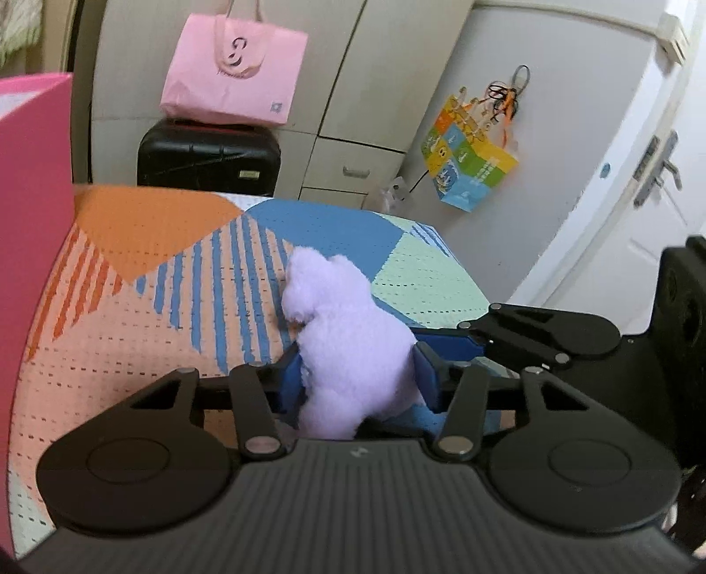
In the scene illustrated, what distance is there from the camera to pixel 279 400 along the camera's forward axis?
0.100 m

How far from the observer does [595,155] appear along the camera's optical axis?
516mm

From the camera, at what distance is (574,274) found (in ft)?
2.298

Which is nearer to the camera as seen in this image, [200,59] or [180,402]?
[180,402]

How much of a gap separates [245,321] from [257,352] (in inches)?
0.87

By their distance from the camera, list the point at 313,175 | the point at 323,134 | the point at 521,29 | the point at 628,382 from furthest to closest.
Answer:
the point at 313,175
the point at 323,134
the point at 521,29
the point at 628,382

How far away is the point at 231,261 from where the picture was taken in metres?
0.215

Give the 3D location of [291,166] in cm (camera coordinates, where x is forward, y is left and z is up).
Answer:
(100.7, 20.8, 34.2)

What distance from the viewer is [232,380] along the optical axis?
9.1 cm

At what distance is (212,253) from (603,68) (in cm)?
80.6

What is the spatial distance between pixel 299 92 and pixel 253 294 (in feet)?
2.748

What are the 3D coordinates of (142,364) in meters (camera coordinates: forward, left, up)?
(0.135, 0.107, -0.046)

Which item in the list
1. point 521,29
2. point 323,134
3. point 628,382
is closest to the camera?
point 628,382

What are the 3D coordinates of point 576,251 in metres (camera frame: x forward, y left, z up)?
(0.656, -0.521, 0.051)

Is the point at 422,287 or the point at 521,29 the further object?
the point at 521,29

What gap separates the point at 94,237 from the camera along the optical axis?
0.580 feet

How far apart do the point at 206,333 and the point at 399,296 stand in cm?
14.5

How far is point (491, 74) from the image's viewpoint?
77.7 cm

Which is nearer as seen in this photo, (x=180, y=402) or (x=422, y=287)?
(x=180, y=402)

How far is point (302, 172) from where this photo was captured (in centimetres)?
103.9

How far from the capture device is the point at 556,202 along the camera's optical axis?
0.612 m

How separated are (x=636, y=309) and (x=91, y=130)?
203.1 cm

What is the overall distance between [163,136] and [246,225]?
1.884 feet
